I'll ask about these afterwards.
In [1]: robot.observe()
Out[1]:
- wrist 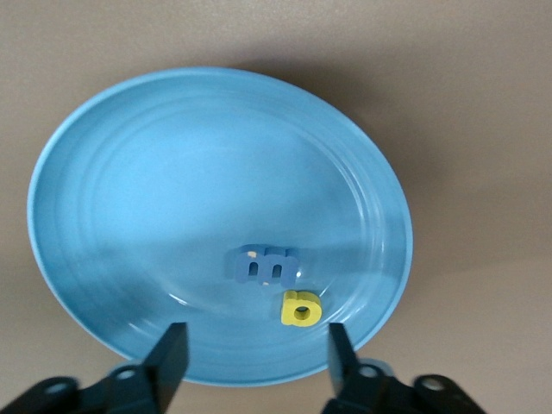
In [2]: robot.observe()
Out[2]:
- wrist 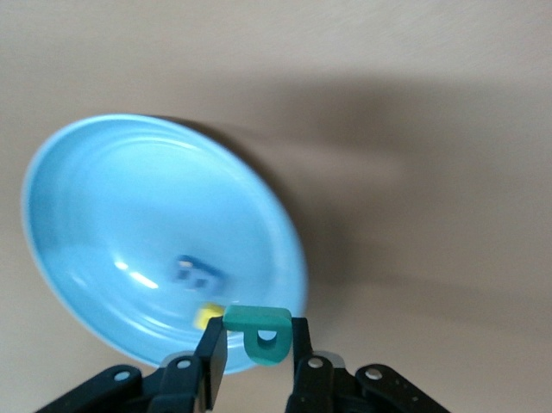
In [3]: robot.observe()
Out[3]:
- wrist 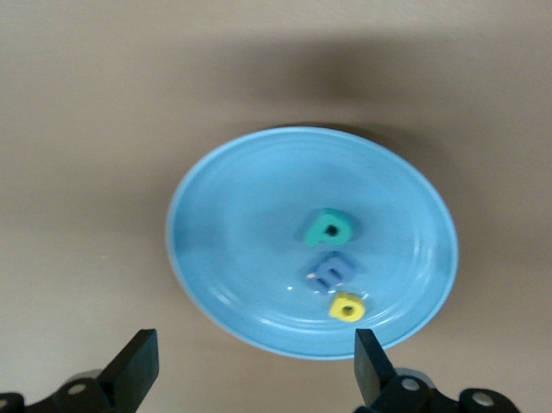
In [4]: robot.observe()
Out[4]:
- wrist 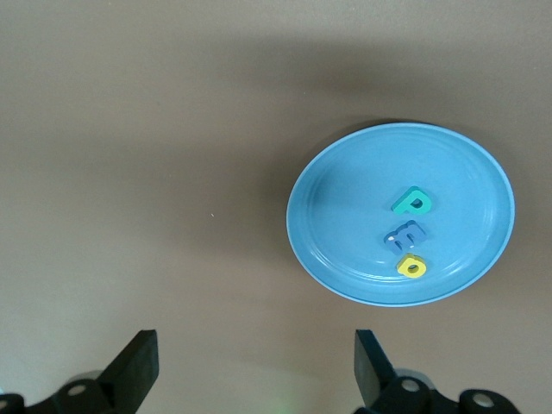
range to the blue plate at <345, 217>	33.0 centimetres
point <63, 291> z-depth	48.0 centimetres
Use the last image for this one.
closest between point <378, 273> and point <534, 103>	point <534, 103>
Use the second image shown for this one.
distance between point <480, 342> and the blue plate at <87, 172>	28.4 centimetres
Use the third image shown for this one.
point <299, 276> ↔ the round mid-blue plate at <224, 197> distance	8.7 centimetres
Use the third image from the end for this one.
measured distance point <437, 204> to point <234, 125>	12.4 centimetres
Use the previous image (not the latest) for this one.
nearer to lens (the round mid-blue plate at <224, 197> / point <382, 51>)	point <382, 51>
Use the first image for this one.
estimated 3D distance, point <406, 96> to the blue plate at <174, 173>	12.2 centimetres
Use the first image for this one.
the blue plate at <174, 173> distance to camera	17.4 centimetres
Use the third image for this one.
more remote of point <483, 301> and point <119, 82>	point <483, 301>
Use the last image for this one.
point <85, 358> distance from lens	56.0 centimetres
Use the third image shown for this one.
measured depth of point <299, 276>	26.4 centimetres
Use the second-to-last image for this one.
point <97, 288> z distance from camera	32.1 centimetres
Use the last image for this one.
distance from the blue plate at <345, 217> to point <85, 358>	51.5 centimetres
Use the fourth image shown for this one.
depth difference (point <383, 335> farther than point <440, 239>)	8.5 centimetres
